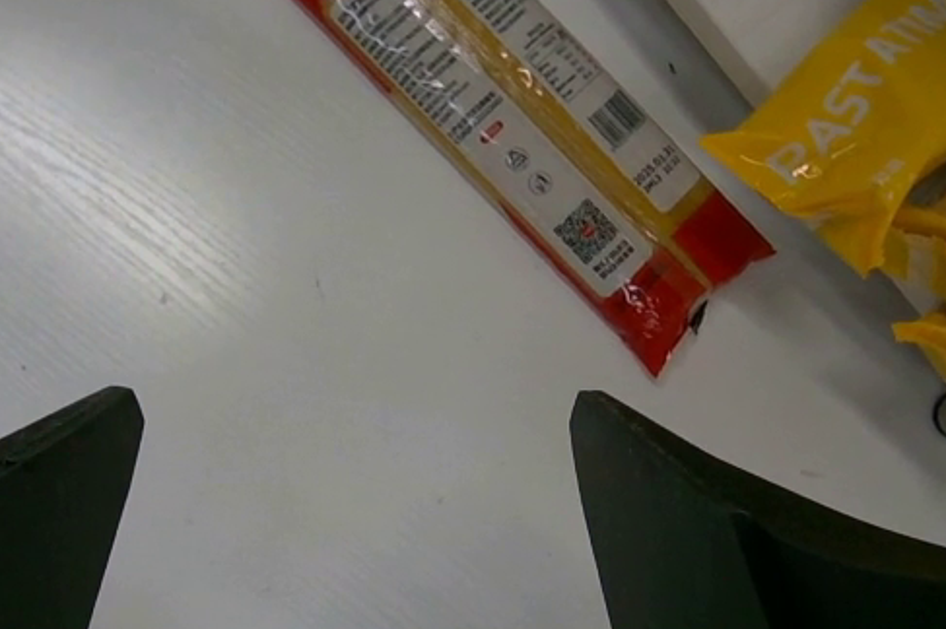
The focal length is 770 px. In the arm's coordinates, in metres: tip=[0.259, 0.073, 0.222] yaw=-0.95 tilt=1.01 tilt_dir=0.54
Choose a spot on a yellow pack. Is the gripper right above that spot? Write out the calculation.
Yellow pack: at (884, 103)
Going straight down, the gripper lands at: (320, 406)
Offset right in the picture ≈ 0.209 m
Offset up in the picture ≈ 0.114 m
Picture right, in the arm's axes = (cos(yaw), sin(yaw)) = (cos(-0.95), sin(-0.95)) = (0.582, -0.813)
Picture up, in the arm's axes = (-sin(yaw), cos(yaw)) = (0.813, 0.582)
Move = offset right · picture right + offset up · picture up = 0.209 · (0.582, -0.813) + 0.114 · (0.813, 0.582) = (0.214, -0.104) m
New position = tip + move = (0.259, 0.073) + (0.214, -0.104) = (0.473, -0.031) m
Length of the move = √(0.214² + (-0.104)²) = 0.238 m
Lined up (within 0.02 m)? 0.238 ≥ 0.02, so no
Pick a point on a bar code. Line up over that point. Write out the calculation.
Bar code: at (622, 117)
Going straight down, the gripper lands at: (320, 406)
Offset right in the picture ≈ 0.141 m
Offset up in the picture ≈ 0.137 m
Picture right, in the arm's axes = (cos(yaw), sin(yaw)) = (cos(-0.95), sin(-0.95)) = (0.582, -0.813)
Picture up, in the arm's axes = (-sin(yaw), cos(yaw)) = (0.813, 0.582)
Move = offset right · picture right + offset up · picture up = 0.141 · (0.582, -0.813) + 0.137 · (0.813, 0.582) = (0.193, -0.035) m
New position = tip + move = (0.259, 0.073) + (0.193, -0.035) = (0.452, 0.038) m
Length of the move = √(0.193² + (-0.035)²) = 0.196 m
Already lined up (within 0.02 m)? 0.196 ≥ 0.02, so no
